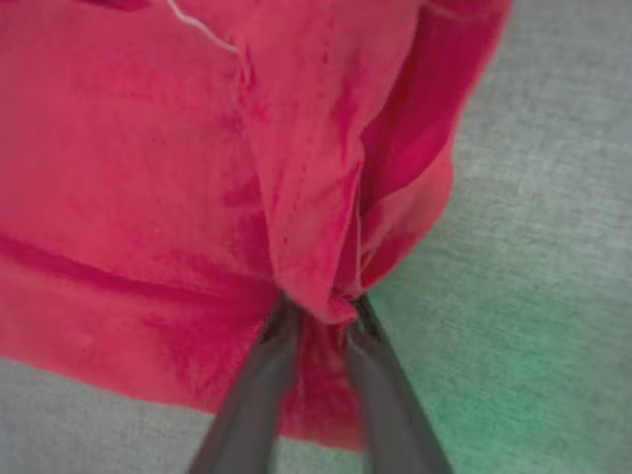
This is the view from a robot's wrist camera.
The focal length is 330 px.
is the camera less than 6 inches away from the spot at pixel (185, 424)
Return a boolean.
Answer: True
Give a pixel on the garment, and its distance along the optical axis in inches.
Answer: (89, 165), 3.4 inches
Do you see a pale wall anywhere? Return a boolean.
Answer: False
